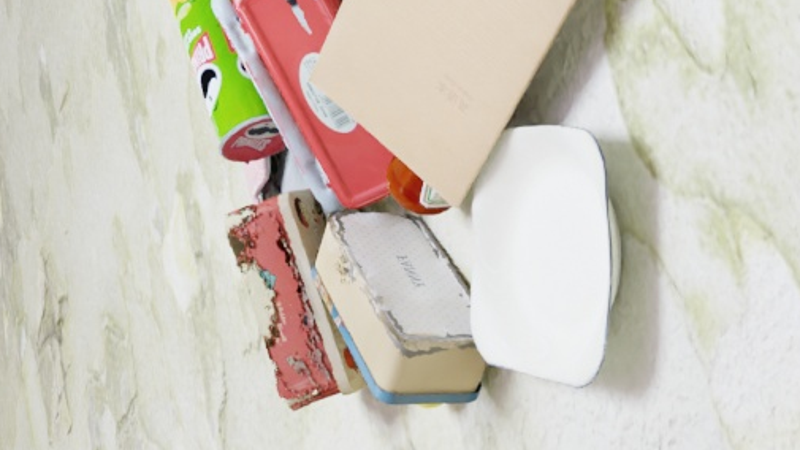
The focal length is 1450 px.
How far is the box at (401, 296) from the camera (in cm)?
107.3
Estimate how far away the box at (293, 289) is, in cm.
118.1
